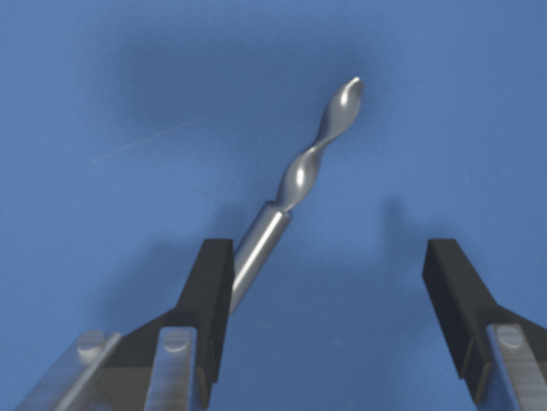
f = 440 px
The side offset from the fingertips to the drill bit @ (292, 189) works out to 1.0 cm to the left.
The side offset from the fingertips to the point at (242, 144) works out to 2.7 cm to the left.
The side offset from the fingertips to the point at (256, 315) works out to 2.5 cm to the left.
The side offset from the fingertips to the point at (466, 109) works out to 6.0 cm to the right.
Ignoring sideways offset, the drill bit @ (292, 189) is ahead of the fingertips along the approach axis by 4.1 cm.
